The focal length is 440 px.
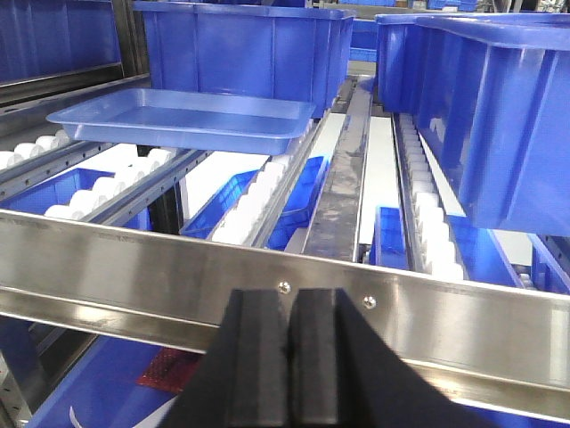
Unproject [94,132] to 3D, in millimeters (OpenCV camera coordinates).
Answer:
(-232, -83, 543)

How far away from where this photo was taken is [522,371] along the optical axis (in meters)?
0.28

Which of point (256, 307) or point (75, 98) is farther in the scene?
point (75, 98)

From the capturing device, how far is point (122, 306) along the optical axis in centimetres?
32.5

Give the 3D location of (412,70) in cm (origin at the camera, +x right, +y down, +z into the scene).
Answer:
(22.1, -22.2, 75.7)

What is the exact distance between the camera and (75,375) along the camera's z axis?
0.66 m

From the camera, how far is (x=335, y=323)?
9.5cm

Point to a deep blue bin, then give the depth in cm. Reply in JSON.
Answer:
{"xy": [241, 45], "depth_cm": 70.1}

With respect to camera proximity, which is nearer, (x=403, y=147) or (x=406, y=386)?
(x=406, y=386)

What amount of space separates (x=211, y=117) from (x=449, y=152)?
37.8cm

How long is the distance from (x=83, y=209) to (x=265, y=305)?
1.158 ft

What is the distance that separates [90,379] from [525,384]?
634 mm

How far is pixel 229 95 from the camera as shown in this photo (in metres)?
0.72

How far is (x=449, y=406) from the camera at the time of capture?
2.67 inches

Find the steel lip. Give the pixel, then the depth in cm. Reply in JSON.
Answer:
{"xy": [428, 311], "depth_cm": 27.7}

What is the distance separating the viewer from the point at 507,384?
28.9 centimetres

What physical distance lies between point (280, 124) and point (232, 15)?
18.6 cm

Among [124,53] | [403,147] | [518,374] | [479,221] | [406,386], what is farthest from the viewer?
[124,53]

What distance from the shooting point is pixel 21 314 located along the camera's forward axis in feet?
1.15
